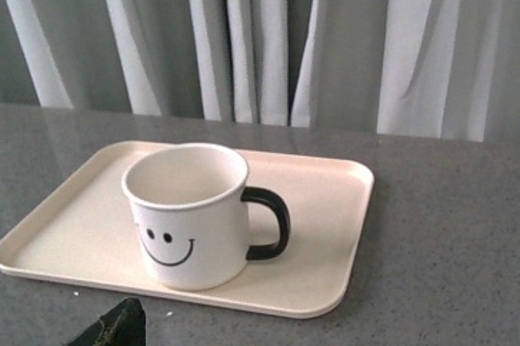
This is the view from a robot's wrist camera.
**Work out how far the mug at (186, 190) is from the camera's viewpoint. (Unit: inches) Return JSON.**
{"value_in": 19.2}

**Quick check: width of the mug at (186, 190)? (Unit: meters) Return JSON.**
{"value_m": 0.104}

